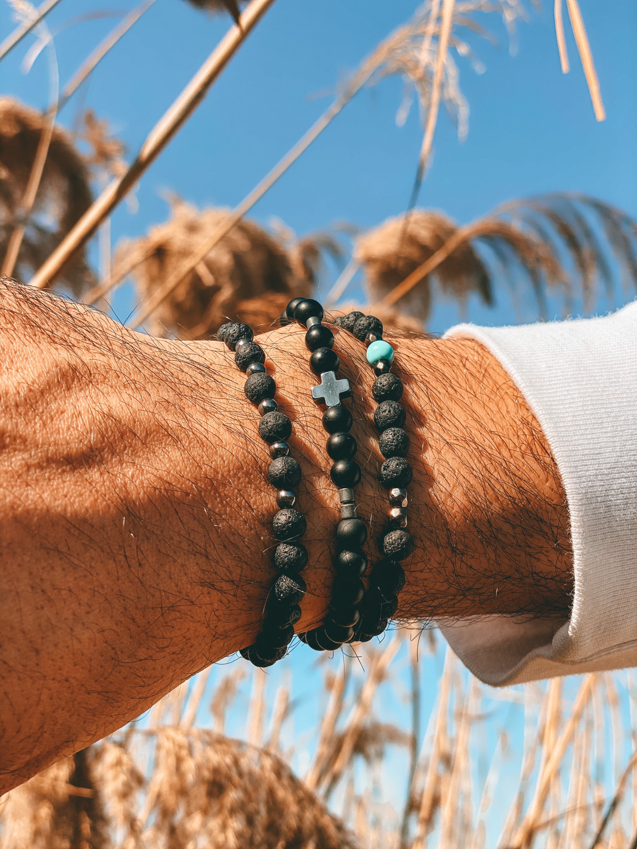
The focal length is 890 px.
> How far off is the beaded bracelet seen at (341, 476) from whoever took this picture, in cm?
approximately 17.1 centimetres
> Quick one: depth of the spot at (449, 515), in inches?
approximately 6.9 inches
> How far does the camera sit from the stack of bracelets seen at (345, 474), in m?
approximately 0.170 metres
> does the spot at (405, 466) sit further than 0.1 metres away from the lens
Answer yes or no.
yes
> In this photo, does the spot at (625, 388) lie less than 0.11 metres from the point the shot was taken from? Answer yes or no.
no
